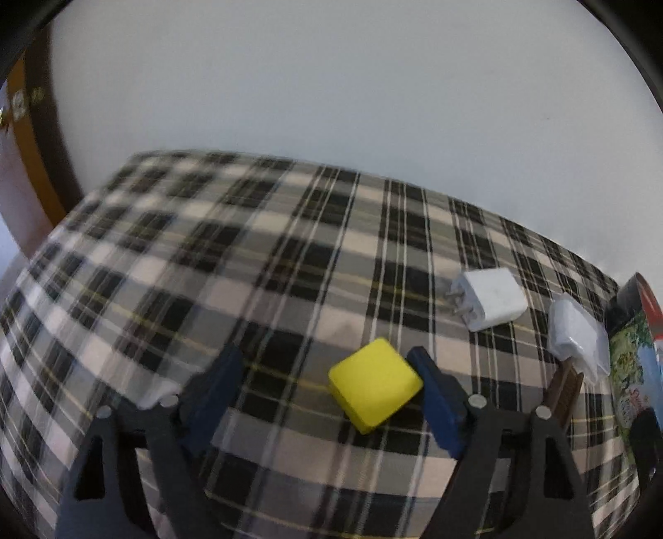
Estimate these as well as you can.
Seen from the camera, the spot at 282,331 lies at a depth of 13.1 centimeters.
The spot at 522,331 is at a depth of 14.3 centimeters.
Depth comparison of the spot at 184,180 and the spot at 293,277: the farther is the spot at 184,180.
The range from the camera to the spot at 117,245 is 15.8 centimeters.
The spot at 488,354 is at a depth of 13.0 centimeters.
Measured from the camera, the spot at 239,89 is 20.3 centimeters away.
